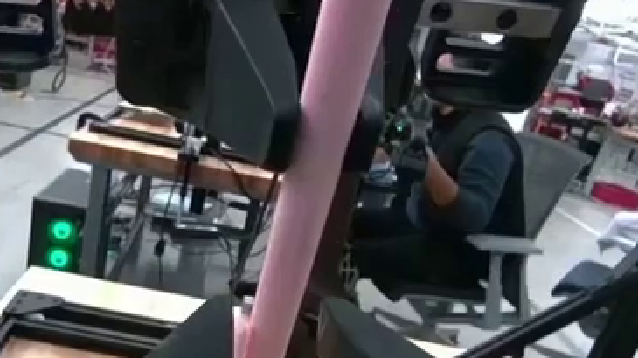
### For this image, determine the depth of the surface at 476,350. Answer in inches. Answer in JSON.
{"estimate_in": 28.3}

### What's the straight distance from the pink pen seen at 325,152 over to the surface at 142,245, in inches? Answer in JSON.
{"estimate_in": 104.7}

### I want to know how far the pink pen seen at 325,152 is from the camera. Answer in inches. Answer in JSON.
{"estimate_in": 4.1}

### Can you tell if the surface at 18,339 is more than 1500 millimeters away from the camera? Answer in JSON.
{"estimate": false}

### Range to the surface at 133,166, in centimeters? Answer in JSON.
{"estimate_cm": 164.1}

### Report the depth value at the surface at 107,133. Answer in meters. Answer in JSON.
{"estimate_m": 1.749}

